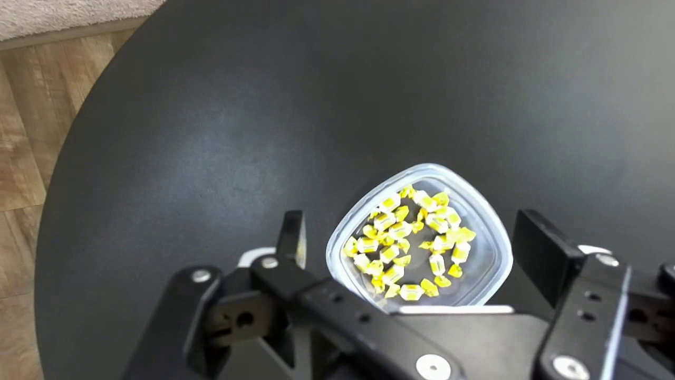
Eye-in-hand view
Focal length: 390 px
1. Find the depth of the spot at (302, 180). (Unit: metres) Tell me briefly.
The estimated depth of the spot at (302, 180) from the camera is 0.433m.
2. Find the depth of the spot at (533, 207). (Unit: metres) Tell me briefly.
The spot at (533, 207) appears at a camera distance of 0.455m.
3. The spot at (49, 247) to the spot at (533, 207), how far (metres)? Tell me briefly.
Taking depth into account, the spot at (49, 247) and the spot at (533, 207) are 0.558m apart.
4. I want to know how far the spot at (402, 62) is from the camera. (Unit: metres) Tell me briefly.
The camera sees the spot at (402, 62) at a depth of 0.424m.
5. Check whether the distance from the camera to the spot at (89, 113) exceeds 0.2m.
yep
6. Is the spot at (411, 282) less than 0.3m away from where the picture was taken?
nope
7. Tell me how far into the scene the spot at (49, 247) sits, measured from the camera. (Unit: metres) Tell me briefly.
The camera is separated from the spot at (49, 247) by 0.438m.
8. does the spot at (344, 278) sit further than 0.2m away from the lens
yep
